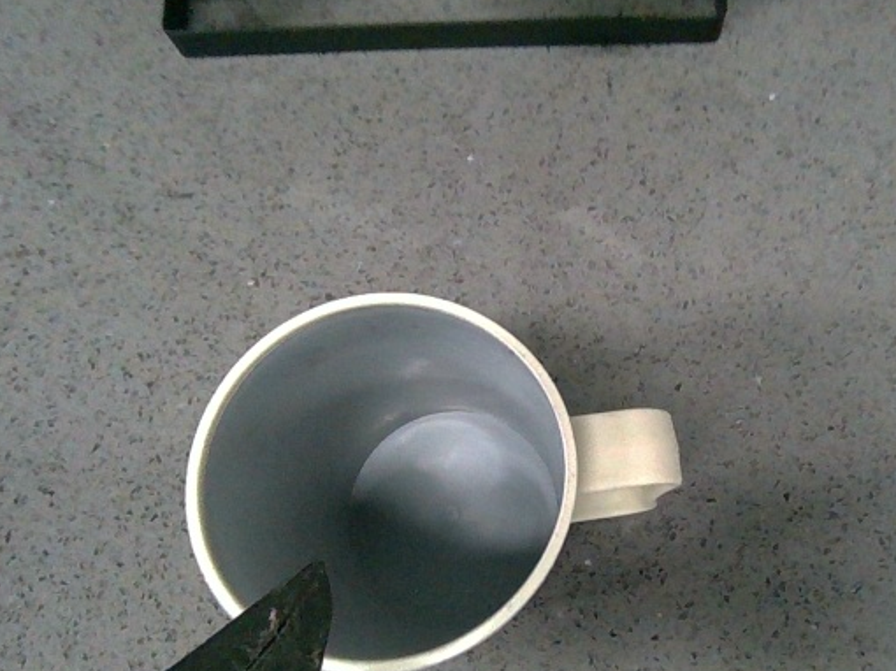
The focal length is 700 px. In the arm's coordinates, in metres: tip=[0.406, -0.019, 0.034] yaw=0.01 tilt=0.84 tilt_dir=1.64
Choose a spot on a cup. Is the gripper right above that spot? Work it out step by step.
Cup: pixel (385, 440)
Going straight down, the gripper lands at: (594, 618)
Error right in the image ≈ -0.072 m
Error up in the image ≈ 0.059 m
Image right, in the arm's axes = (cos(yaw), sin(yaw)) = (cos(0.01), sin(0.01)) = (1.000, 0.010)
Image up, in the arm's axes = (-sin(yaw), cos(yaw)) = (-0.010, 1.000)
Move = error right · image right + error up · image up = -0.072 · (1.000, 0.010) + 0.059 · (-0.010, 1.000) = (-0.073, 0.058) m
Goal = tip + move = (0.406, -0.019) + (-0.073, 0.058) = (0.333, 0.039) m
Length of the move = √((-0.073)² + 0.058²) = 0.093 m
Lined up (within 0.02 m)? 0.093 ≥ 0.02, so no
